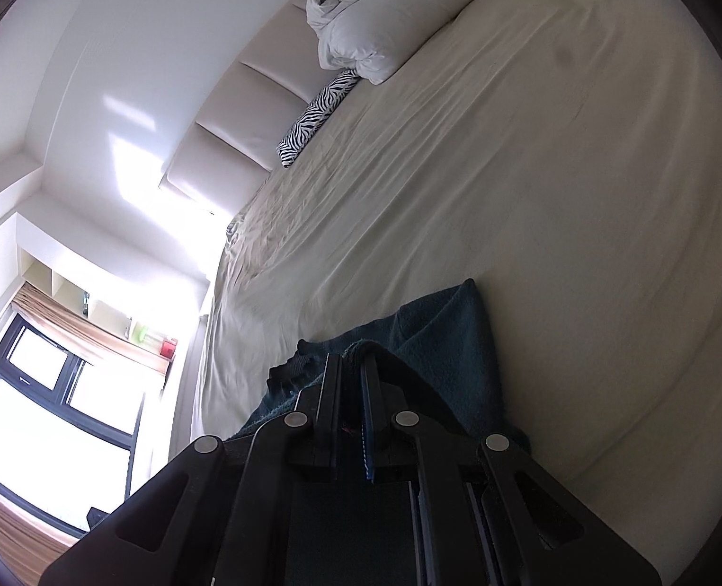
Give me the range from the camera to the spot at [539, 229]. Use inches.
8.1in
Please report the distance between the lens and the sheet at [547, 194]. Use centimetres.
21.0cm
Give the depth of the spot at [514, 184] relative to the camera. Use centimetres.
24.3cm
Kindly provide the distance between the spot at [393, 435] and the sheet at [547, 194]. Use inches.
9.4in
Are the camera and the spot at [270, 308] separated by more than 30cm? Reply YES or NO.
YES
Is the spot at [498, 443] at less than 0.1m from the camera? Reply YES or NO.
YES
